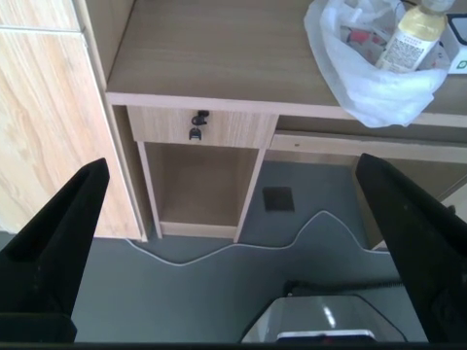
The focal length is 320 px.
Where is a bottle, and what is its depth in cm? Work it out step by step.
Position in the image: (422, 23)
Edge pixels: (399, 23), (434, 44)
Apparent size = √((434 − 399)² + (44 − 23)²) = 41 px
Real size ≈ 6.3 cm
Depth = focal length × real size / apparent size = 320 × 6.3 / 41 = 49.2 cm
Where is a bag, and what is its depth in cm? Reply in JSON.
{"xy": [383, 96], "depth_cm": 51.9}
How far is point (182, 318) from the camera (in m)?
1.025
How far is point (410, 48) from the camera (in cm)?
51.0
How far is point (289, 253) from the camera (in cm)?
115.5
